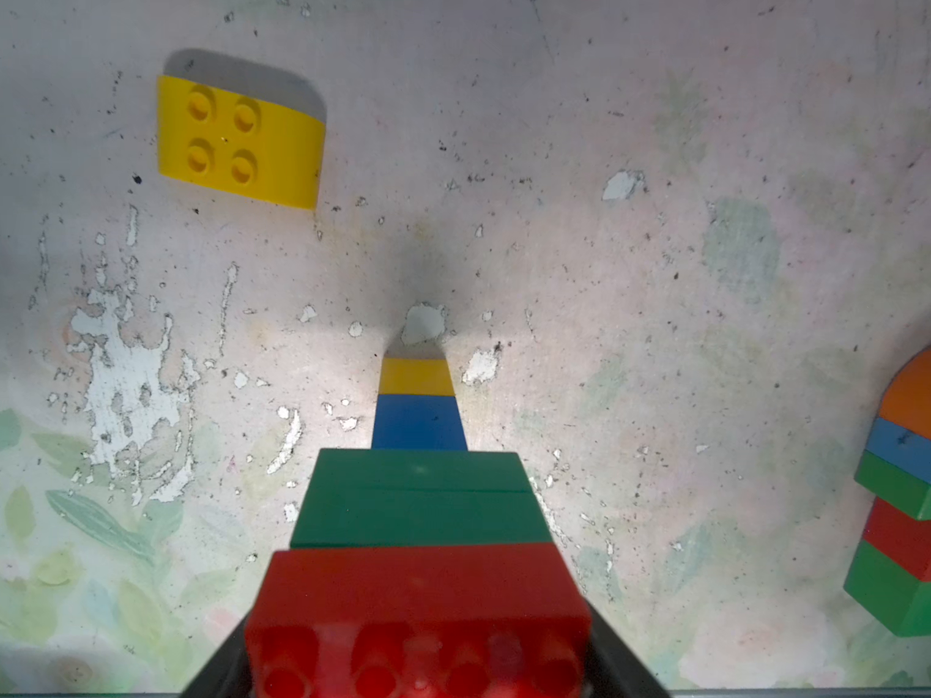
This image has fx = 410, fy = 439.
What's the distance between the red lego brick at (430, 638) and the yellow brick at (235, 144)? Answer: 165 millimeters.
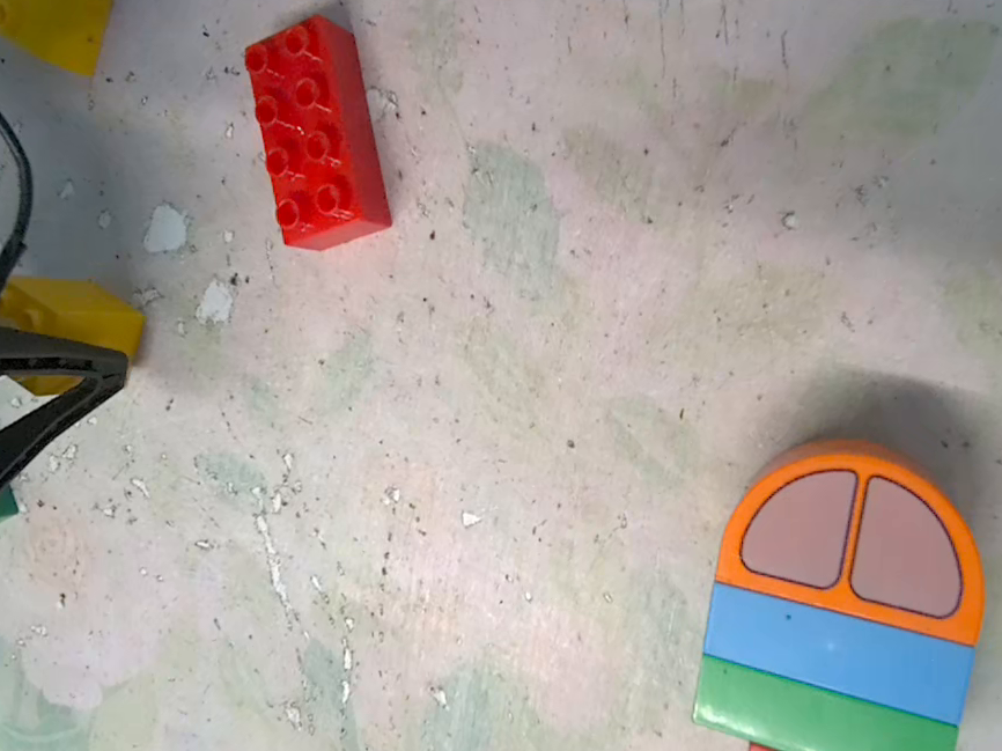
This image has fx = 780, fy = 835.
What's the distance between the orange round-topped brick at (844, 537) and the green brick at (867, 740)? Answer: 48 millimeters.
